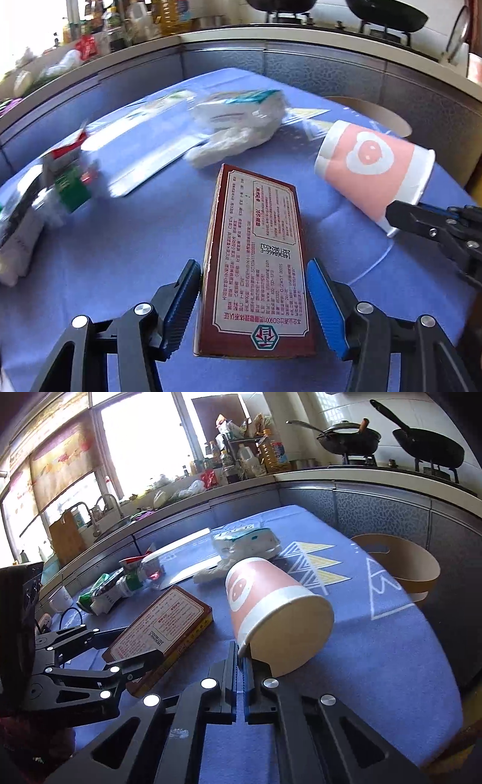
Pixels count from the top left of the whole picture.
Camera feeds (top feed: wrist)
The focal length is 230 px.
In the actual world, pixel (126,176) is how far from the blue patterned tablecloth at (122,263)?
Roughly 108 millimeters.
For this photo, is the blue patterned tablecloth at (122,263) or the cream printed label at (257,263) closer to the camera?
The cream printed label.
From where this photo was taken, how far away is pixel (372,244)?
Roughly 154 millimeters.
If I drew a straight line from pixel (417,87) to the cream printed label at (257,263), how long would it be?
Roughly 644 millimeters.
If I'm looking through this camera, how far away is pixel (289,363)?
Roughly 103 millimeters.
